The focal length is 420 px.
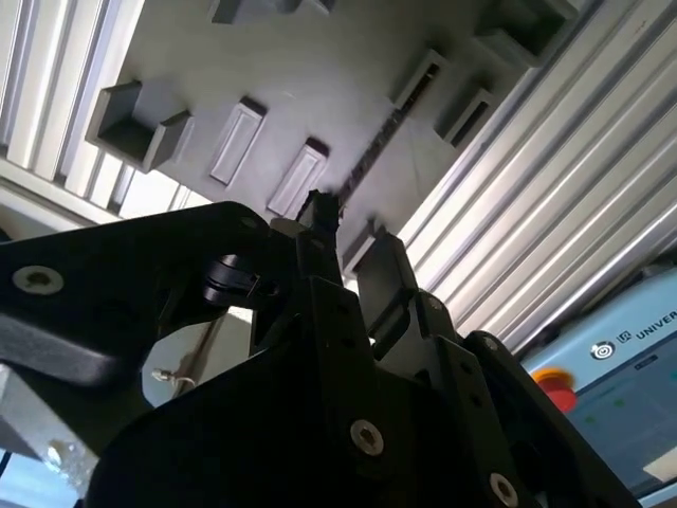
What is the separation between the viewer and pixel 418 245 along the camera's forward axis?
312 millimetres

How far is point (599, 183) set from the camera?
0.284 metres

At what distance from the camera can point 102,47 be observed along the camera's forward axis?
0.253 meters

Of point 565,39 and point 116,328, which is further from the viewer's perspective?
point 565,39

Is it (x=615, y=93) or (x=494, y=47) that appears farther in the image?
(x=615, y=93)

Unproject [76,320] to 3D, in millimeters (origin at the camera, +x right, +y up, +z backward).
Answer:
(-40, -10, -64)

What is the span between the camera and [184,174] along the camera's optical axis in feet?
0.925

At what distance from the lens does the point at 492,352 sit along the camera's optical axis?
107mm

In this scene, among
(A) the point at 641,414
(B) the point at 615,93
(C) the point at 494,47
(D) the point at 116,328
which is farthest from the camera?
(A) the point at 641,414

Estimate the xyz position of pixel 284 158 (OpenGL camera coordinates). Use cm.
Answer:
(-3.5, 6.2, -27.4)

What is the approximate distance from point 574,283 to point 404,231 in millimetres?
142

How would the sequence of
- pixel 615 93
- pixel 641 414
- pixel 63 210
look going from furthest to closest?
pixel 641 414 → pixel 63 210 → pixel 615 93

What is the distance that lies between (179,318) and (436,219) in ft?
0.781

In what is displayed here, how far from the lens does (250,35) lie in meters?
0.241

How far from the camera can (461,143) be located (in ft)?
0.809

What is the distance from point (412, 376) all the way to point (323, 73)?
0.682 feet

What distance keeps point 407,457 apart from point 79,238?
7.1 cm

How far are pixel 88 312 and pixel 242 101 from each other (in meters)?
0.220

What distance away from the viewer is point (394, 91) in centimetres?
25.4

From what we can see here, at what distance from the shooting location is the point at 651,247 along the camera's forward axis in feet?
1.004

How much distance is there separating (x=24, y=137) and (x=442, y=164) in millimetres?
283

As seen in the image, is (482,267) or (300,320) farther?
(482,267)

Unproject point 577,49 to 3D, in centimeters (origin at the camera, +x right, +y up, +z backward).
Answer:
(14.2, 12.1, -24.5)
